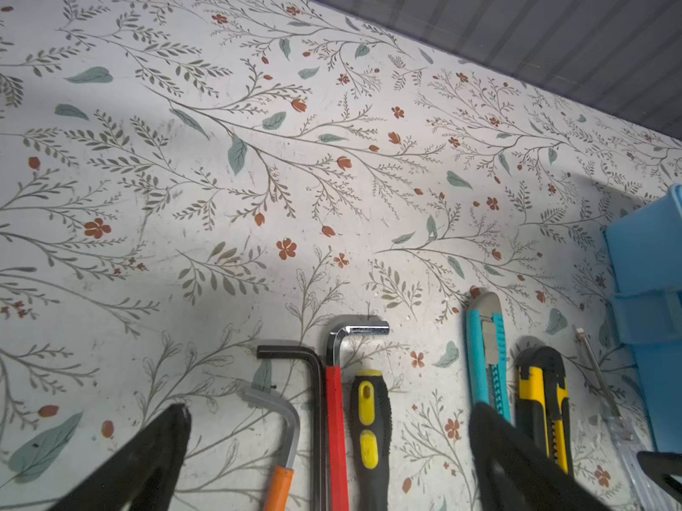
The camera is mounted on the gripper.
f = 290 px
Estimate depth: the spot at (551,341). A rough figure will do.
Looks like 0.28 metres.
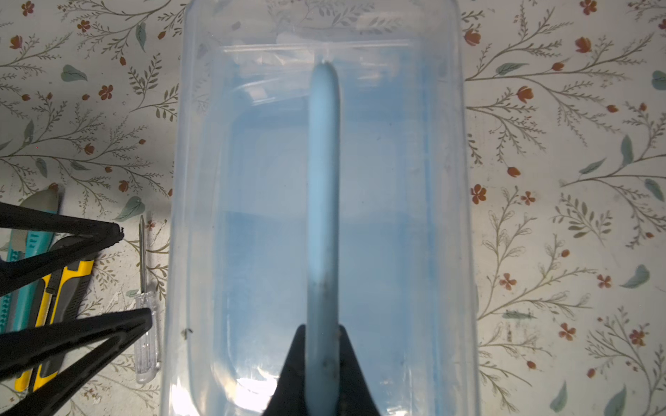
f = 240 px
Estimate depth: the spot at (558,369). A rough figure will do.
Looks like 0.22 metres.
